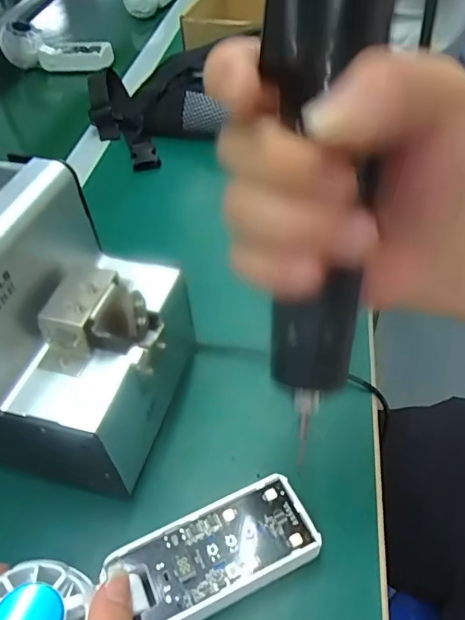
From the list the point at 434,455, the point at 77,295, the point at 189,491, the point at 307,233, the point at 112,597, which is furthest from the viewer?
the point at 434,455

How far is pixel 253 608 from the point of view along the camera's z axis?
0.242 meters

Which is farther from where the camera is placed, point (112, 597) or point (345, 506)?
point (345, 506)

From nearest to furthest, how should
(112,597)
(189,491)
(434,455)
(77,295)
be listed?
(112,597) < (77,295) < (189,491) < (434,455)

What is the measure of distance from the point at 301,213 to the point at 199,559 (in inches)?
7.09

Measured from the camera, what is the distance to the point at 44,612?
0.650 ft

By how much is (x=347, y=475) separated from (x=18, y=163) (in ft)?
0.899

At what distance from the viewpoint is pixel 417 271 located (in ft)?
0.647

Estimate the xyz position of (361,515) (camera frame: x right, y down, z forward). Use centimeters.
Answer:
(8.0, 12.6, 28.5)

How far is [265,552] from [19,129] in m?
0.808

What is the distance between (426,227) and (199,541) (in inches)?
7.35

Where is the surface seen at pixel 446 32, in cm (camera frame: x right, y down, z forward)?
(50.4, -64.8, 116.8)

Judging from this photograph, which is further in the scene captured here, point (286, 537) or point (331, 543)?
point (331, 543)

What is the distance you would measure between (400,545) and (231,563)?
0.321 m

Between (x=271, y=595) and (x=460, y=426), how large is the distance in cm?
37.2

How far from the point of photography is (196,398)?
328 millimetres

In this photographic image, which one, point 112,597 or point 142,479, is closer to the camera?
point 112,597

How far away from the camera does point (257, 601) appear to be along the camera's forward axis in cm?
24.5

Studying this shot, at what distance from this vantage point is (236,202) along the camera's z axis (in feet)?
0.572

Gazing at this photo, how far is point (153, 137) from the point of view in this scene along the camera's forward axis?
594mm

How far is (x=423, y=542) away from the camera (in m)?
0.471

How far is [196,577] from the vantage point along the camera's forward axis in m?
0.230

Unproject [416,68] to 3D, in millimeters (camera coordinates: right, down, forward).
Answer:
(56, -73, 151)
